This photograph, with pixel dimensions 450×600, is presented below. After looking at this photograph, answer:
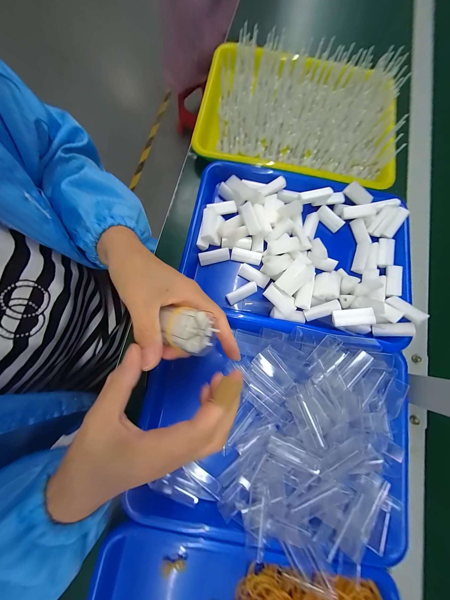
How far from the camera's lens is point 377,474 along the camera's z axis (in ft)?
0.73

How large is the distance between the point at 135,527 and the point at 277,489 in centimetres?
16.2

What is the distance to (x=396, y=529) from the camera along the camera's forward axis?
22.7 cm

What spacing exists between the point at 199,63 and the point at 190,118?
1.015 ft

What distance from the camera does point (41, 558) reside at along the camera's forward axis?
0.434ft

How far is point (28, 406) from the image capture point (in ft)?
0.63

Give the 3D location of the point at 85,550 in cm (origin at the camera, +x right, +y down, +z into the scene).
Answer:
(-11.0, 19.6, 15.5)

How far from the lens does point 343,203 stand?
1.047 feet

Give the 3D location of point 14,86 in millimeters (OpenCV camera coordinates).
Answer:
(-182, -185, 171)

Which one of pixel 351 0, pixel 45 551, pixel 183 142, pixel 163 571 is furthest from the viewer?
pixel 183 142

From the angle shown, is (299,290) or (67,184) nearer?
(67,184)

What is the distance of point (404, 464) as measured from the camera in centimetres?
23.0

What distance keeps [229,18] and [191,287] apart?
99.4 cm

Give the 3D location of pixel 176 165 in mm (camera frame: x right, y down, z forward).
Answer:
(-328, -915, 1344)

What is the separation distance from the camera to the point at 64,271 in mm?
206

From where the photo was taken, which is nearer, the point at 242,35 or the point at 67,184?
the point at 67,184

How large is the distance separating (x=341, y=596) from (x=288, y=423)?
178 millimetres

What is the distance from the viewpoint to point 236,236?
293 millimetres

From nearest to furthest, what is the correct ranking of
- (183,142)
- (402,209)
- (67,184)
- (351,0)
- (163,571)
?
(67,184) → (163,571) → (402,209) → (351,0) → (183,142)

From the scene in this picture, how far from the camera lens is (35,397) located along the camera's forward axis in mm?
205

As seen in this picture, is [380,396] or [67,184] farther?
[380,396]

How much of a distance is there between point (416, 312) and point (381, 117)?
309 mm

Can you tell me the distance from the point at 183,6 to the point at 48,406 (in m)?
1.24
